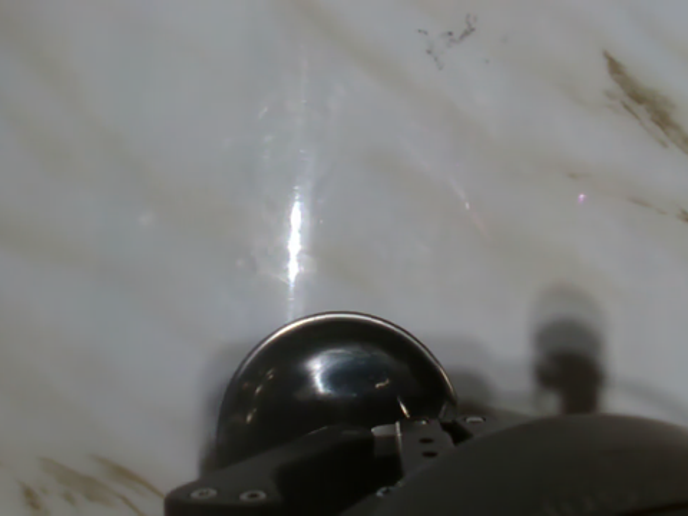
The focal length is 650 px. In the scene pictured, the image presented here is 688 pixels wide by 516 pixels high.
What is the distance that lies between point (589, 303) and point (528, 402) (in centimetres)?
4.1

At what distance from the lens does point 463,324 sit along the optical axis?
0.228 metres

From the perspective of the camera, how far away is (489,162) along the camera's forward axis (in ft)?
0.767

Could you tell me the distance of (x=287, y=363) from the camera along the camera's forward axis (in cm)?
20.3

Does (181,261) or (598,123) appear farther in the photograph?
(598,123)

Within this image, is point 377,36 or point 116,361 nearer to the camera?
point 116,361

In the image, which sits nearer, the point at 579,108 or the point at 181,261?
the point at 181,261

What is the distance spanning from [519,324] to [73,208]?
0.520 ft

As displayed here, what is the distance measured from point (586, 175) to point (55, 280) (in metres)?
0.188

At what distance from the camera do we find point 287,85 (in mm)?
228

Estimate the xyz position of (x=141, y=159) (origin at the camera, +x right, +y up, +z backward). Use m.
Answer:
(-0.070, 0.034, -0.219)

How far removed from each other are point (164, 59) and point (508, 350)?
15.7cm

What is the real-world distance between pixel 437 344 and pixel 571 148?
0.085 metres

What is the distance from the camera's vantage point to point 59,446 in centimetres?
20.8

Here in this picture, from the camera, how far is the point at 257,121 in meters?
0.225

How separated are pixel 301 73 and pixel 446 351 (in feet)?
0.360

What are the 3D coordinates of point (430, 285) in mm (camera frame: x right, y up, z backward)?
(30, -10, -228)

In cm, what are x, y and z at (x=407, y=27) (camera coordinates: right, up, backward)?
(2.3, 8.2, -23.5)

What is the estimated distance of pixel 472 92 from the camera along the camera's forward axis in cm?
23.5

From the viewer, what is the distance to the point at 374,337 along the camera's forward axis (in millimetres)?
205

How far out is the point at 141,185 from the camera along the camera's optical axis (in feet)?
0.718
